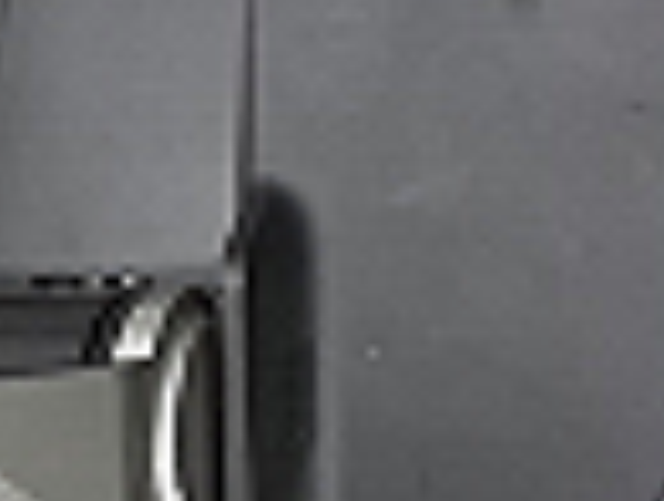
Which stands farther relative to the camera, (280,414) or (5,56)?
(5,56)

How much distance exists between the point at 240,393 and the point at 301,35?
0.177 metres

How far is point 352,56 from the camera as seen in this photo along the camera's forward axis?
1.434 ft

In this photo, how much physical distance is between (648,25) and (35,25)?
341 mm

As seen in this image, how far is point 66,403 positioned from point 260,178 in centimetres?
16.4

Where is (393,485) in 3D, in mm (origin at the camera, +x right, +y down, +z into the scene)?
(25, 99, 400)

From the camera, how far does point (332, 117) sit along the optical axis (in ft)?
1.423

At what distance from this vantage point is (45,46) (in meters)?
0.530

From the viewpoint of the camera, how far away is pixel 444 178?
41.8 centimetres

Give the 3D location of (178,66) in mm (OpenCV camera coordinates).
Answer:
(-85, -103, 502)

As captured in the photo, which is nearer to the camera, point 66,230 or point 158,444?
point 158,444

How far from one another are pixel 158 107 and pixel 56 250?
0.097 m

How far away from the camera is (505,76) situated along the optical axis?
42.0cm

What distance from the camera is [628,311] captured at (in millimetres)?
395

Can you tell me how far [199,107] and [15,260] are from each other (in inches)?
5.22

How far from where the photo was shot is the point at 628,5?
414mm

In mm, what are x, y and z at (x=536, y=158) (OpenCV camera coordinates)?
(88, -41, 412)

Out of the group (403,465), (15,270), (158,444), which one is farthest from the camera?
(15,270)

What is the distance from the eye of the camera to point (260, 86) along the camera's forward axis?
1.463 ft

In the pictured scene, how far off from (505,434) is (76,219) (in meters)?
0.250

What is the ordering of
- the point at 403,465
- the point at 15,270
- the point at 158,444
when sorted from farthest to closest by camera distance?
1. the point at 15,270
2. the point at 403,465
3. the point at 158,444

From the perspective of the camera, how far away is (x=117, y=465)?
331mm

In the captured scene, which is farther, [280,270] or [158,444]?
[280,270]
